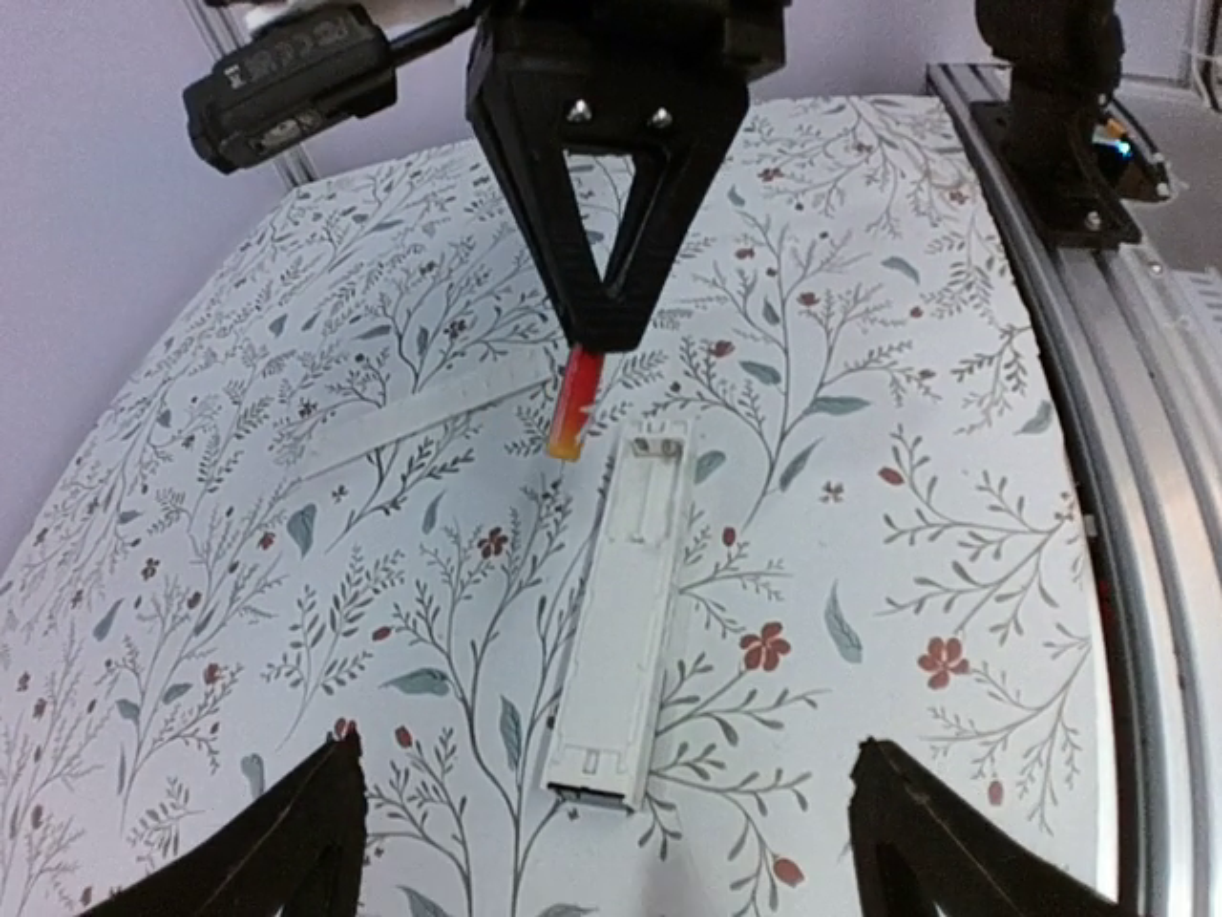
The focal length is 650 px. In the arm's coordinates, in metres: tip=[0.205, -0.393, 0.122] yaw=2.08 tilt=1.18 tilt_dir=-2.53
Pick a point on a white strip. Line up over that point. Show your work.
White strip: pixel (527, 367)
Where the gripper would land: (695, 850)
Offset right in the picture ~ -0.070 m
Offset up in the picture ~ 0.232 m
Picture right, in the arm's axes = (cos(yaw), sin(yaw)) = (cos(2.08), sin(2.08)) = (-0.487, 0.873)
Picture up, in the arm's axes = (-sin(yaw), cos(yaw)) = (-0.873, -0.487)
Move = offset right * picture right + offset up * picture up = -0.070 * (-0.487, 0.873) + 0.232 * (-0.873, -0.487) = (-0.168, -0.174) m
New position = tip + move = (0.205, -0.393) + (-0.168, -0.174) = (0.037, -0.567) m
Distance to move = sqrt((-0.168)**2 + (-0.174)**2) = 0.242 m
Already lined up (within 0.02 m)? 0.242 >= 0.02, so no
